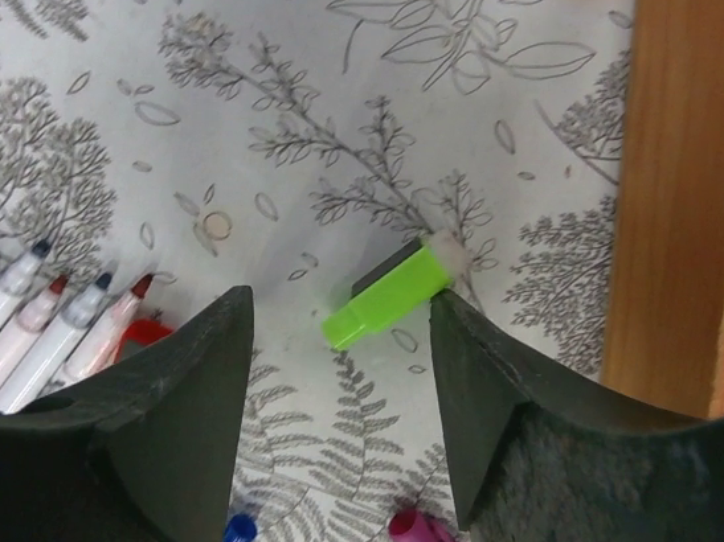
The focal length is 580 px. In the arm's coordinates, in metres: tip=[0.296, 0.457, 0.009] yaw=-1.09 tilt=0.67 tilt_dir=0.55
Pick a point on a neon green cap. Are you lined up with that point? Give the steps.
Neon green cap: at (418, 278)
Going straight down, the gripper lands at: (341, 296)
Offset right in the image ≈ 0.020 m
Offset up in the image ≈ 0.006 m
Image right, in the arm's axes = (cos(yaw), sin(yaw)) = (cos(-1.09), sin(-1.09)) = (0.462, -0.887)
Image up, in the arm's axes = (-sin(yaw), cos(yaw)) = (0.887, 0.462)
Move = offset right × image right + offset up × image up = 0.020 × (0.462, -0.887) + 0.006 × (0.887, 0.462) = (0.015, -0.015) m
New position = tip + move = (0.296, 0.457) + (0.015, -0.015) = (0.311, 0.442) m
Distance to move = √(0.015² + (-0.015)²) = 0.021 m
Lined up (within 0.02 m)? 0.021 ≥ 0.02, so no
